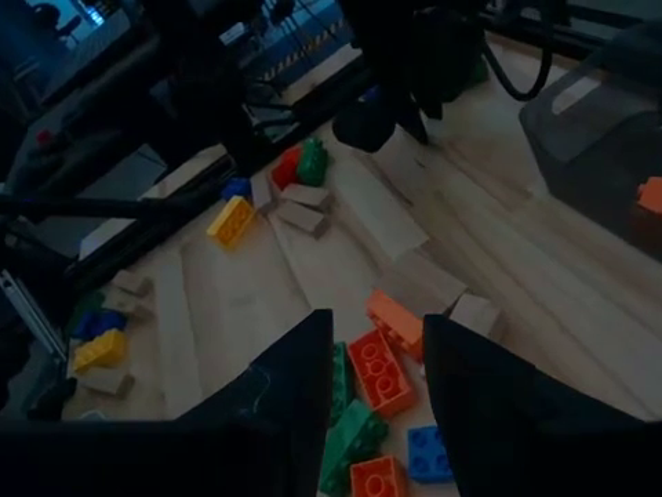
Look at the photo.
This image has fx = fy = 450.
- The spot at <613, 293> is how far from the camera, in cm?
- Approximately 31.7 centimeters.
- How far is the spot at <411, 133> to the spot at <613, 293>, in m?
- Approximately 0.272 meters.
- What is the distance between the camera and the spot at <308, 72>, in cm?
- Approximately 78.4 centimeters.
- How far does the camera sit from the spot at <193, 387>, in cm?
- Approximately 46.6 centimeters.
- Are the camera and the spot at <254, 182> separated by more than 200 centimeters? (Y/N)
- N.
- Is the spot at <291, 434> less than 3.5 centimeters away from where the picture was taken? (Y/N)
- N.
